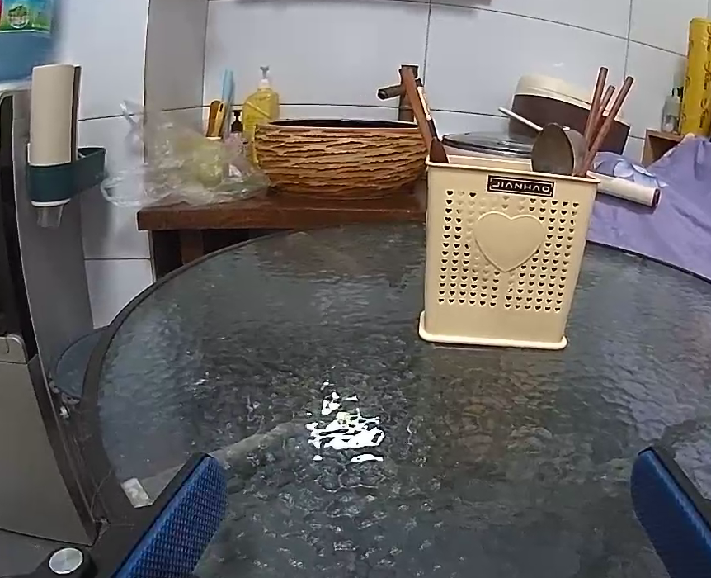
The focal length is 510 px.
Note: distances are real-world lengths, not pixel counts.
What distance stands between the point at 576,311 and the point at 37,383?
2.953 feet

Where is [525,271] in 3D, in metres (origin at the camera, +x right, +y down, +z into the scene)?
(0.141, -0.015, 0.403)

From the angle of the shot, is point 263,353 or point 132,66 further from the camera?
point 132,66

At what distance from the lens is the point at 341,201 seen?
964 mm

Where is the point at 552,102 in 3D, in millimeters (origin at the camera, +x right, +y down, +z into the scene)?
(446, -441, 1062)

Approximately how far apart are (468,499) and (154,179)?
2.883 ft

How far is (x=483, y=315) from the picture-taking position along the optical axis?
0.425 metres

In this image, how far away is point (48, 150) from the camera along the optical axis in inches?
27.98

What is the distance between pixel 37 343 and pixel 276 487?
0.766 meters

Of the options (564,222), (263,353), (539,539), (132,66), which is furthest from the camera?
(132,66)

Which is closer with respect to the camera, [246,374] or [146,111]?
[246,374]

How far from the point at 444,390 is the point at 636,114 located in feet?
4.397

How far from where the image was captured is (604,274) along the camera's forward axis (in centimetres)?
62.5

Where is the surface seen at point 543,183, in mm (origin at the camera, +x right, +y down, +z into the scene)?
(145, -84, 372)

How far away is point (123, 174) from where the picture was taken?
0.932 m

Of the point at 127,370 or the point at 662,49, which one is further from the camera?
the point at 662,49

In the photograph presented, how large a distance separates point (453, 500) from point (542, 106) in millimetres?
1056

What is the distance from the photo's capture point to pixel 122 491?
26.0 centimetres

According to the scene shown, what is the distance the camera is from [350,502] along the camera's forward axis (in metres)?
0.263

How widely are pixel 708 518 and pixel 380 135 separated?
0.903 m

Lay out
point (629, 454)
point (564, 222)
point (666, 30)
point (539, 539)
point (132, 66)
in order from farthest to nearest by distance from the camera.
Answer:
point (666, 30), point (132, 66), point (564, 222), point (629, 454), point (539, 539)

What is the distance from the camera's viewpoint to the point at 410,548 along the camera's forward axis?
22.9 cm

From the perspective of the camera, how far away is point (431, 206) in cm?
39.7
